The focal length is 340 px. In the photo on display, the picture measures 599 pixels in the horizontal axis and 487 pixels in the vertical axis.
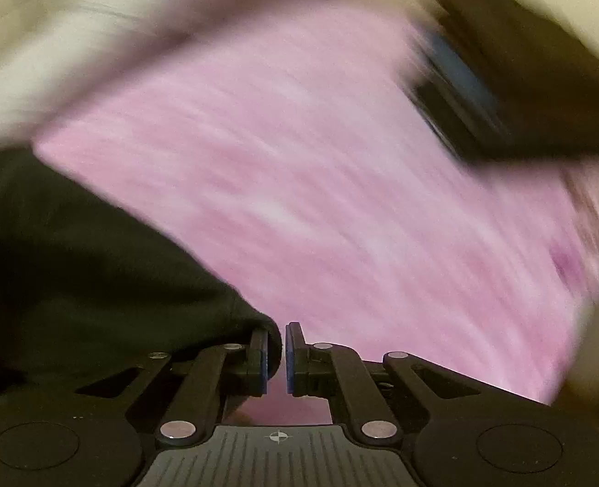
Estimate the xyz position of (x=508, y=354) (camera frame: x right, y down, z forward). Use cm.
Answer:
(18.4, 9.5, 24.8)

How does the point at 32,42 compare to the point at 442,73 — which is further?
the point at 32,42

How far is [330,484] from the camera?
4.4 centimetres

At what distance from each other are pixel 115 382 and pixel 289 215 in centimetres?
28.5

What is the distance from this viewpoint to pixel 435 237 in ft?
1.041

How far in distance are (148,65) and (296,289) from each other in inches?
22.66

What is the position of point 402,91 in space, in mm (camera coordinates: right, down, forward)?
(153, -220, 452)

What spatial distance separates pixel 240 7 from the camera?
63.8cm

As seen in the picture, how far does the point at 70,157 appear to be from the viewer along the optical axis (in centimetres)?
45.1

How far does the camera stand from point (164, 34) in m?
0.569

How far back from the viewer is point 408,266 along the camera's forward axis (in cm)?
30.4

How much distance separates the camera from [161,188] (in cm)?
38.9

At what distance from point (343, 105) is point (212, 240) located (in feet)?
0.853

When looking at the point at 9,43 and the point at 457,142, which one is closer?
the point at 457,142

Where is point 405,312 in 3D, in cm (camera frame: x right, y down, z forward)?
(9.1, 5.8, 28.0)

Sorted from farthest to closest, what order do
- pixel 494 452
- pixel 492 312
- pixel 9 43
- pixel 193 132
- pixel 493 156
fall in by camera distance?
pixel 9 43, pixel 193 132, pixel 493 156, pixel 492 312, pixel 494 452

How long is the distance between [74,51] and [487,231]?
27.77 inches

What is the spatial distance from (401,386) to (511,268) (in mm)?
282

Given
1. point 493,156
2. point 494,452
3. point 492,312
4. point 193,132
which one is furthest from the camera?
point 193,132

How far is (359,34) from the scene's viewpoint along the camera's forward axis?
560 mm

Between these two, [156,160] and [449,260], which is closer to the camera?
[449,260]

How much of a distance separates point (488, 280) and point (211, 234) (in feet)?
0.906

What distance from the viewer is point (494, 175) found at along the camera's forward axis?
1.146ft
